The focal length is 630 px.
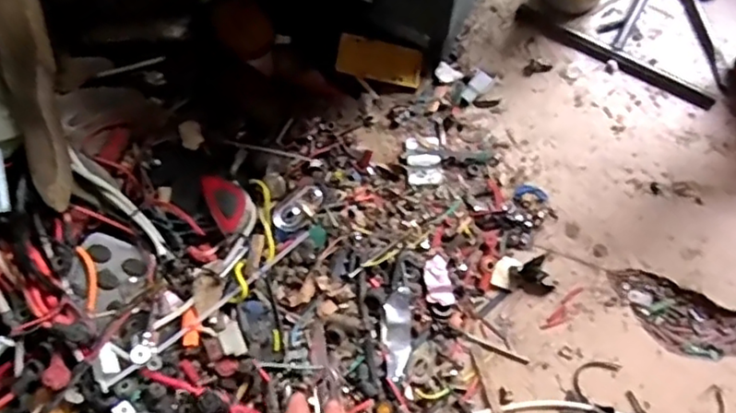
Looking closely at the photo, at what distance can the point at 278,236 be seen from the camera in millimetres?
532

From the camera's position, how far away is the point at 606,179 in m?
0.560

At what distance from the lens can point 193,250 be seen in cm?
52.9

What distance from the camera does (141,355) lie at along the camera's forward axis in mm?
488

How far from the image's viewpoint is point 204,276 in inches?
20.41

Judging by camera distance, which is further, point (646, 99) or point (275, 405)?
point (646, 99)

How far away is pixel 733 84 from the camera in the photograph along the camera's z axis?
1.894 ft

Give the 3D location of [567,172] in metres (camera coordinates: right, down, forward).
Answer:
(0.179, -0.030, 0.566)

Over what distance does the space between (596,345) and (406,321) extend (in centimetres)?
16.0

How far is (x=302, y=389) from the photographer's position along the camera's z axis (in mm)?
508

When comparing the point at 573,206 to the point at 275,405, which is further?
the point at 573,206

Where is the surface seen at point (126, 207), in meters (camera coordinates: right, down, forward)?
(-0.198, 0.001, 0.518)

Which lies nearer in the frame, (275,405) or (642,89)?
(275,405)

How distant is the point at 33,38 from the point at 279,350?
32.2 centimetres

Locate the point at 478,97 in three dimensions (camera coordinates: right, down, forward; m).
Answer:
(0.101, -0.100, 0.578)

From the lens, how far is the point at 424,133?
577 mm

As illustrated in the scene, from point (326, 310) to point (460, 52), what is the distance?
0.899ft

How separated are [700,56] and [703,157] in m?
0.101

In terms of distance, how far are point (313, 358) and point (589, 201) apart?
0.905 feet

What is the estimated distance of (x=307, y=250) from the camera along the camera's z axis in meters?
0.531

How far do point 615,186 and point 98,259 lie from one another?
1.466 ft
